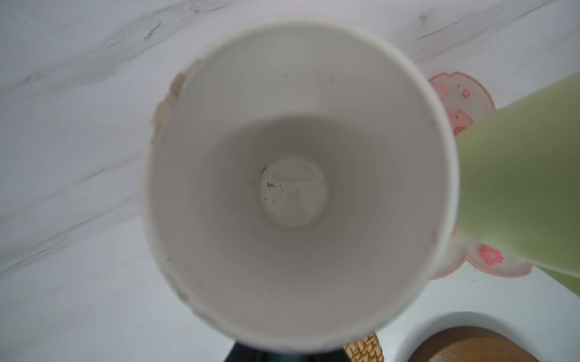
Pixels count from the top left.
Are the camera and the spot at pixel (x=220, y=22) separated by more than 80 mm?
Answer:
yes
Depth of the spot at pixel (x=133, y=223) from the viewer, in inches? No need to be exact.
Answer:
approximately 7 in
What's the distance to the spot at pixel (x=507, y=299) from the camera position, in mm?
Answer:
approximately 153 mm
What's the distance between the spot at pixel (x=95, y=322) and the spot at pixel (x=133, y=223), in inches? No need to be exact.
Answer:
approximately 3 in
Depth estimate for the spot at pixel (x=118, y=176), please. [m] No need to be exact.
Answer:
approximately 0.17 m
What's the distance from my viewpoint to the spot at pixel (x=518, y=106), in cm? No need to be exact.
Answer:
approximately 9 cm
